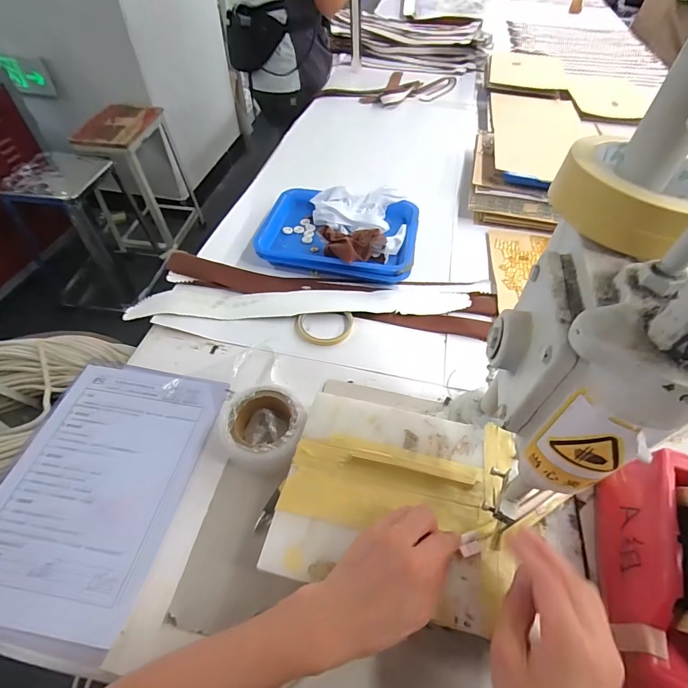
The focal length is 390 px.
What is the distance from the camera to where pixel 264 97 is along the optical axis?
1.19m

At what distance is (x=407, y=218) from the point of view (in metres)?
0.75

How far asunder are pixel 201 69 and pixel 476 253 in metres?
1.57

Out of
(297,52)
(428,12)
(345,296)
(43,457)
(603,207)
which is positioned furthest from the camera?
(428,12)

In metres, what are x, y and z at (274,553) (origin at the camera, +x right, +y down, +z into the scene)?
(-0.065, 0.196, 0.360)

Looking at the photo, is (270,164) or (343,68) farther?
(343,68)

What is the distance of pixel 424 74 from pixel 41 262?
150.1 centimetres

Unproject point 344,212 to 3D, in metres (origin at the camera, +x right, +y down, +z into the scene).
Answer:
(0.001, -0.246, 0.721)

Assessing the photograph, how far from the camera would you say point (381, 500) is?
15.50 inches

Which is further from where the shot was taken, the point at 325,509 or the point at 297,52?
the point at 297,52

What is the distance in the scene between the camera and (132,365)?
0.55 m

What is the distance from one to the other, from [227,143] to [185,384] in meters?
1.85

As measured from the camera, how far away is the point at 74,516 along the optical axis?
1.416 ft

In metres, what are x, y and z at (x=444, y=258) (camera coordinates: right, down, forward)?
(0.190, -0.161, 0.726)

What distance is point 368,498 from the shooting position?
394mm

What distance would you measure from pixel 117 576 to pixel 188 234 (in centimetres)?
158.5

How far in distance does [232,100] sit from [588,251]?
2165mm

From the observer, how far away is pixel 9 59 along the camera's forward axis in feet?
4.50

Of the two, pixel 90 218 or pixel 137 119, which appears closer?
pixel 90 218

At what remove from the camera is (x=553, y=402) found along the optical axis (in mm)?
233

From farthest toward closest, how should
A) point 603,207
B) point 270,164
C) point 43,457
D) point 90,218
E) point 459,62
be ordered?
point 459,62 > point 90,218 > point 270,164 > point 43,457 > point 603,207

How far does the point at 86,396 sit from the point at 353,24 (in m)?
1.32

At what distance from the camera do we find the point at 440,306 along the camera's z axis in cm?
64.2
